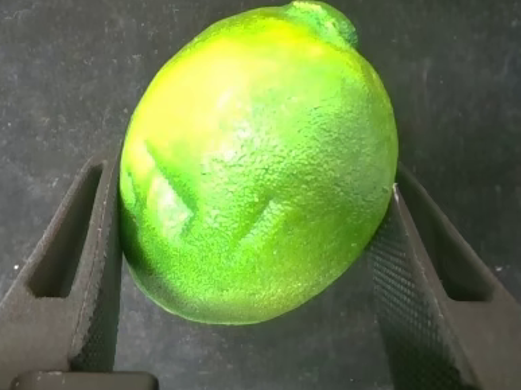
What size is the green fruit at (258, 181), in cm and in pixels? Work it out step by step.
Actual size ≈ 7.2 cm
Endpoints: (258, 10), (258, 320)
Size in pixels = 320 - 10 = 310 px
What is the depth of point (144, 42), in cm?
12.7
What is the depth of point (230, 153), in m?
0.09
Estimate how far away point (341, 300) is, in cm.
15.3
